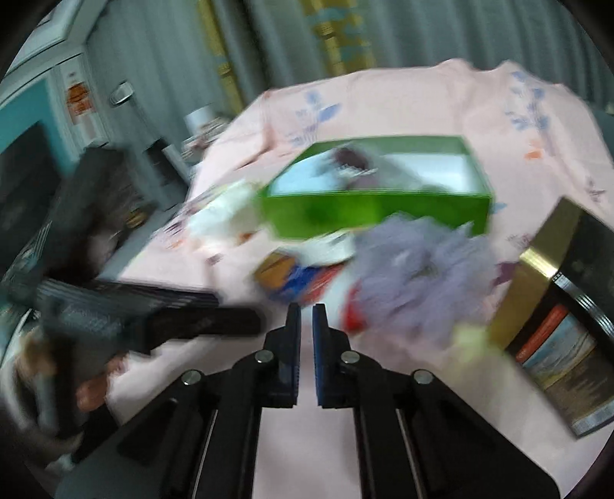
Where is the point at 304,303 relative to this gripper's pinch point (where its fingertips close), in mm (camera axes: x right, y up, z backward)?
(-5, -8, -70)

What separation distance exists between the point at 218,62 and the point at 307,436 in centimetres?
141.7

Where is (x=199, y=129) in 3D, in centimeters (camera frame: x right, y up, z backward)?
(-38.5, 43.0, -69.1)

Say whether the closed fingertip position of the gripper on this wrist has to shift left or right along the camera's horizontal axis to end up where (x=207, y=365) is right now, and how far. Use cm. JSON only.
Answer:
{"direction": "left", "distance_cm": 9.7}

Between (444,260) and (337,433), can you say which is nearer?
(337,433)

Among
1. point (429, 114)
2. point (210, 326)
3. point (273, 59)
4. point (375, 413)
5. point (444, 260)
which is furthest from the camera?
point (273, 59)

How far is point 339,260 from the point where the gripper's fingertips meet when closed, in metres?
0.071

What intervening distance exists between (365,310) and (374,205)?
0.113 metres

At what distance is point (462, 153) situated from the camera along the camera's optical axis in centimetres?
29.7

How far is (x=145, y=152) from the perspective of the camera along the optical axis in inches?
40.92

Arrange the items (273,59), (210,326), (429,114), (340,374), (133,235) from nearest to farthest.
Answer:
(340,374)
(210,326)
(429,114)
(273,59)
(133,235)

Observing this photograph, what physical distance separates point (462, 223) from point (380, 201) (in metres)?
0.086

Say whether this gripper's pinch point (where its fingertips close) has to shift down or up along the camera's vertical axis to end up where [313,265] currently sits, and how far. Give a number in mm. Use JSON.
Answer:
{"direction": "up", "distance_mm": 24}

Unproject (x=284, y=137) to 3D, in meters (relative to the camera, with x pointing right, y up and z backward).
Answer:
(-0.071, 0.332, -0.630)

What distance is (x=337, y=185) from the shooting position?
260 mm

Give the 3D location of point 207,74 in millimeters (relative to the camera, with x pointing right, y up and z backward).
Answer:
(-583, 1018, -980)

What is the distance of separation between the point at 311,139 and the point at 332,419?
2.039ft

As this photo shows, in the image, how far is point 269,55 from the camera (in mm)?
816

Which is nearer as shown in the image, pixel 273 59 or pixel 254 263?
pixel 254 263

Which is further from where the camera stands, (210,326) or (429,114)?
(429,114)

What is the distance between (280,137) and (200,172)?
0.936 feet

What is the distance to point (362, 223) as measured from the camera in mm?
243

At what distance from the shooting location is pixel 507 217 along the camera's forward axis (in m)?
0.224

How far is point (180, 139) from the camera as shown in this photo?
4.495 ft

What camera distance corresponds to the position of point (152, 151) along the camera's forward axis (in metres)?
1.052

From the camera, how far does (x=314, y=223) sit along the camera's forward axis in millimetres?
272

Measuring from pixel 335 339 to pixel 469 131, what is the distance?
1.742 ft
